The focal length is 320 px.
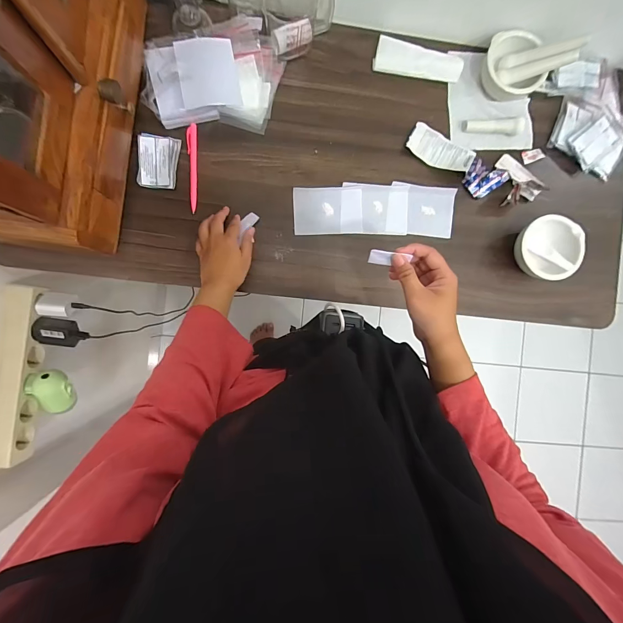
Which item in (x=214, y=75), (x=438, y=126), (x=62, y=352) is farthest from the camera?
(x=62, y=352)

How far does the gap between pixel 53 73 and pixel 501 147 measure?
61.5 cm

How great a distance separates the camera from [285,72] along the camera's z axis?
1.700ft

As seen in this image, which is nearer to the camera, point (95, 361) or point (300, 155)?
point (300, 155)

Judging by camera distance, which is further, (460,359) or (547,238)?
(547,238)

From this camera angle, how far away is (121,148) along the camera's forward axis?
453 mm

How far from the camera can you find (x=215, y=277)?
17.04 inches

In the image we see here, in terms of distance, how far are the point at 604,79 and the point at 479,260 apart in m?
0.372

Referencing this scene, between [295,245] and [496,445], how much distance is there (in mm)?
373

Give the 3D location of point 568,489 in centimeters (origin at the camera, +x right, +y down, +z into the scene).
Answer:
(110.5, 76.5, 139.7)

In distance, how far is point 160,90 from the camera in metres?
0.487

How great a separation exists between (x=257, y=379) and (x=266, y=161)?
34.4 cm

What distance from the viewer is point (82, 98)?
376mm

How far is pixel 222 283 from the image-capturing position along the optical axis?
43.4 cm

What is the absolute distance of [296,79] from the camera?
20.55 inches

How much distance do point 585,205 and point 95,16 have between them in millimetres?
781

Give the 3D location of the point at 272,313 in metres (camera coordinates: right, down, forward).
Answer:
(-0.152, 0.010, 1.269)

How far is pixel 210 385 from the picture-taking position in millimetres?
343

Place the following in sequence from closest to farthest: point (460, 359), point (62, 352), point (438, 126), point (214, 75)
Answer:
point (460, 359) < point (214, 75) < point (438, 126) < point (62, 352)

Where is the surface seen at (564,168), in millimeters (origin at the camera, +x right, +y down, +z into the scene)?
(436, -247, 559)

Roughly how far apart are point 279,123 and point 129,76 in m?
0.212

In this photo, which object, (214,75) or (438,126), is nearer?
(214,75)

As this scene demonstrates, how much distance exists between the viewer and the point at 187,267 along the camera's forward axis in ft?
1.651
